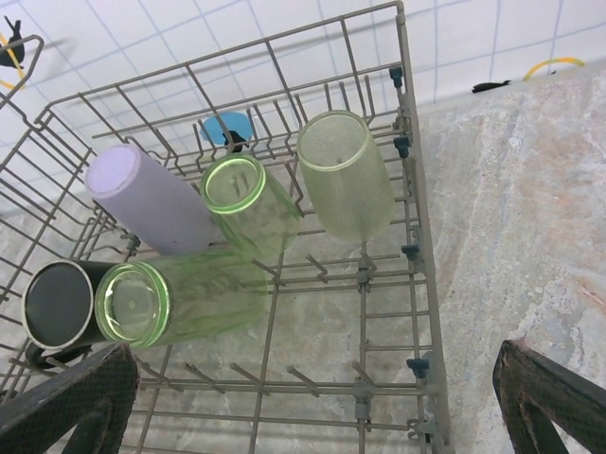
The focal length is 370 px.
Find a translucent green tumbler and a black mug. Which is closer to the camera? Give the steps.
Translucent green tumbler: pixel (165, 300), depth ≈ 25.0 cm
Black mug: pixel (58, 302), depth ≈ 32.8 cm
Compare the depths: 25.0 < 32.8
Closer: translucent green tumbler
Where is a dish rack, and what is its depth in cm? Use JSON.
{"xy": [385, 406], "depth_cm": 30.9}
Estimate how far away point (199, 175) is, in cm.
57.6
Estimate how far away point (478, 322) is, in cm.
32.5
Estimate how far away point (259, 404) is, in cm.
33.8
